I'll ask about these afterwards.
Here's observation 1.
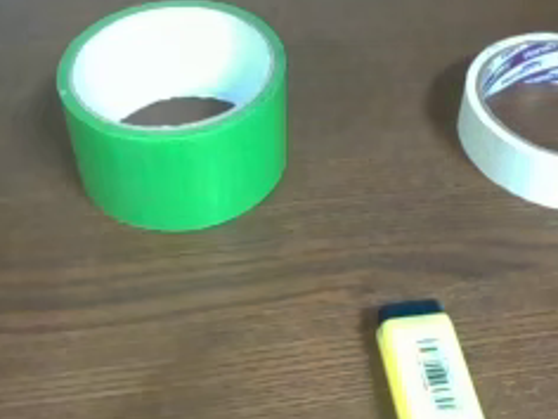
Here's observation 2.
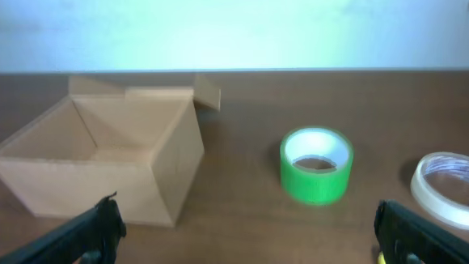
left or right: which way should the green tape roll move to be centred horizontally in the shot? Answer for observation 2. Left
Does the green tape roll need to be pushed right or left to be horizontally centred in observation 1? Right
